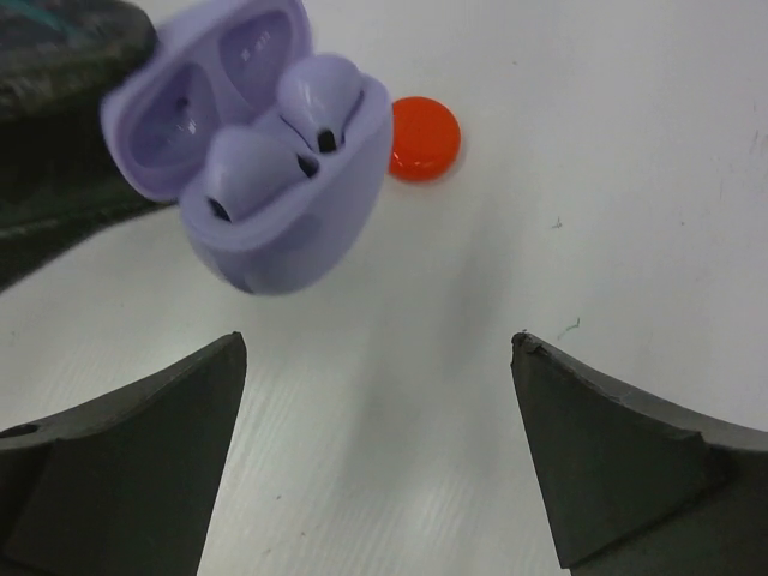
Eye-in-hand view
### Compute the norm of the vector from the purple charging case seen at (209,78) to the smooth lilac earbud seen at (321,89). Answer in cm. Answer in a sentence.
The straight-line distance between the purple charging case seen at (209,78) and the smooth lilac earbud seen at (321,89) is 1.8 cm.

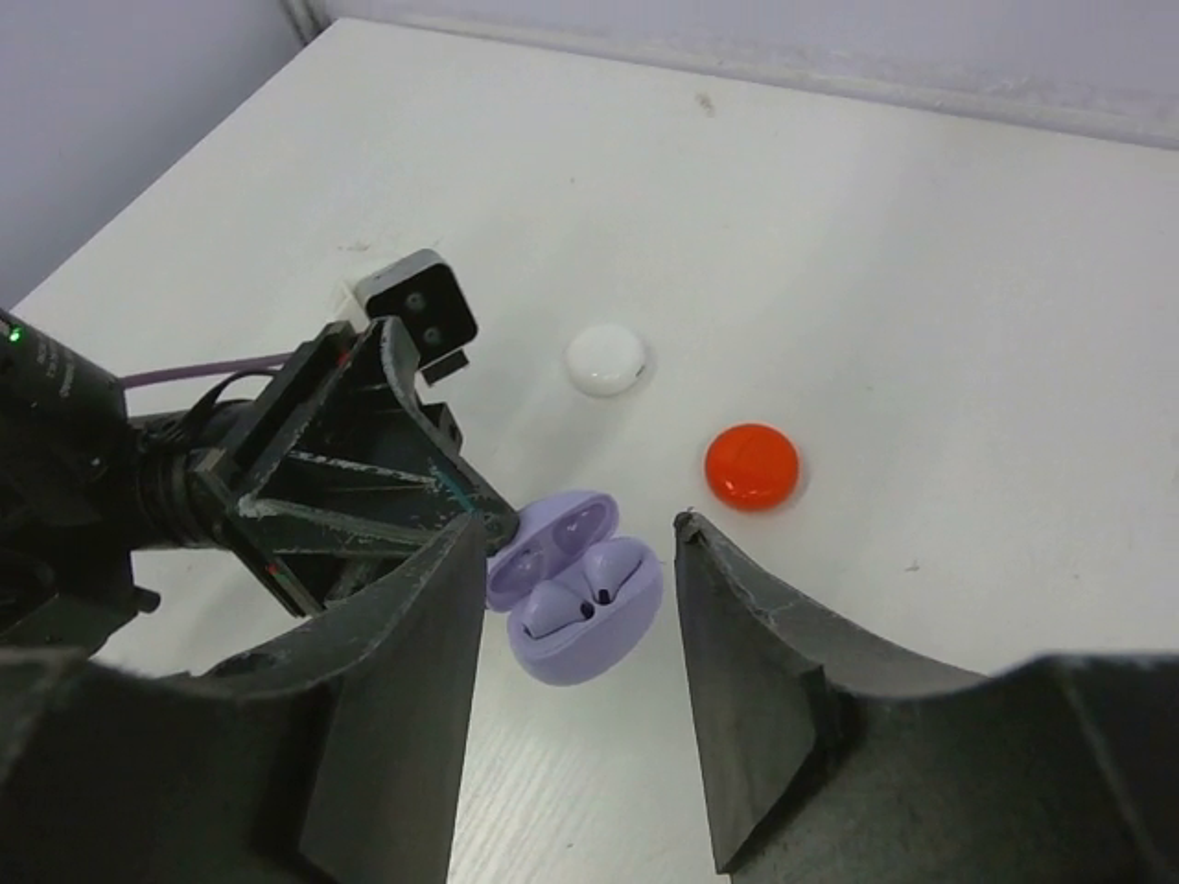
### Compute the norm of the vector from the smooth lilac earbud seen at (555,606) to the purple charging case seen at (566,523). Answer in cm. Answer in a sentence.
The straight-line distance between the smooth lilac earbud seen at (555,606) and the purple charging case seen at (566,523) is 2.3 cm.

